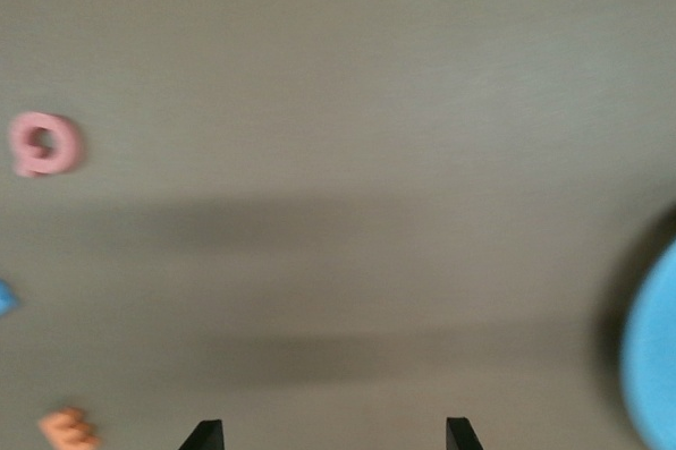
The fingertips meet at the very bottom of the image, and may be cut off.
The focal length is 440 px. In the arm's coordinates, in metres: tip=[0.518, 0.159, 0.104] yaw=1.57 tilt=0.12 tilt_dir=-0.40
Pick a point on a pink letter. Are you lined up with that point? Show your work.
Pink letter: at (36, 161)
Spot straight below the gripper: (352, 328)
Gap right in the picture: about -0.174 m
Gap up in the picture: about 0.103 m
Picture right, in the arm's axes = (cos(yaw), sin(yaw)) = (cos(1.57), sin(1.57)) = (0.001, 1.000)
Picture up, in the arm's axes = (-sin(yaw), cos(yaw)) = (-1.000, 0.001)
Move = gap right * picture right + gap up * picture up = -0.174 * (0.001, 1.000) + 0.103 * (-1.000, 0.001) = (-0.103, -0.174) m
New position = tip + move = (0.518, 0.159) + (-0.103, -0.174) = (0.415, -0.015) m
Distance to move = sqrt((-0.103)^2 + (-0.174)^2) = 0.202 m
Lined up (within 0.02 m)? 0.202 >= 0.02, so no
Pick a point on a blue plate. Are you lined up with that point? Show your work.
Blue plate: at (672, 374)
Spot straight below the gripper: (352, 328)
Gap right in the picture: about 0.196 m
Gap up in the picture: about -0.029 m
Picture right, in the arm's axes = (cos(yaw), sin(yaw)) = (cos(1.57), sin(1.57)) = (0.001, 1.000)
Picture up, in the arm's axes = (-sin(yaw), cos(yaw)) = (-1.000, 0.001)
Move = gap right * picture right + gap up * picture up = 0.196 * (0.001, 1.000) + (-0.029) * (-1.000, 0.001) = (0.029, 0.196) m
New position = tip + move = (0.518, 0.159) + (0.029, 0.196) = (0.547, 0.355) m
Distance to move = sqrt(0.029^2 + 0.196^2) = 0.198 m
Lined up (within 0.02 m)? 0.198 >= 0.02, so no
